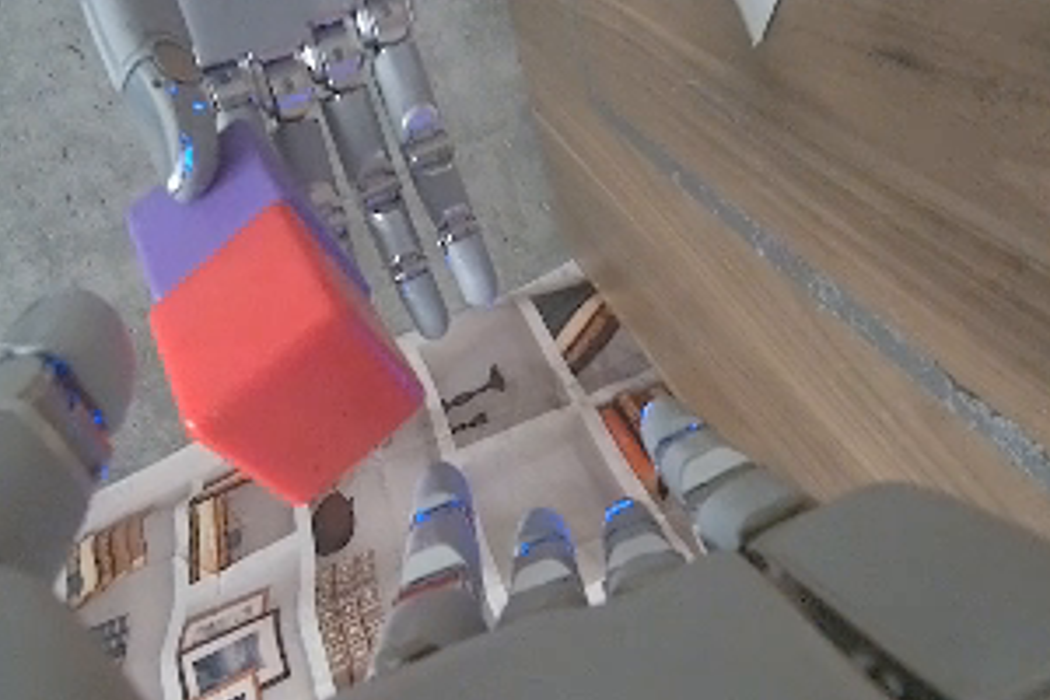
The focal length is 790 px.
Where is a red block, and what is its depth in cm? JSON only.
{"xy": [285, 362], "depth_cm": 16.1}
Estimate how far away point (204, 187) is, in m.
0.189
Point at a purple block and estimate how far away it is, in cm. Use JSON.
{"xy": [183, 232], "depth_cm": 18.6}
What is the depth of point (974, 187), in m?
0.266
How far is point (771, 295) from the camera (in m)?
0.450
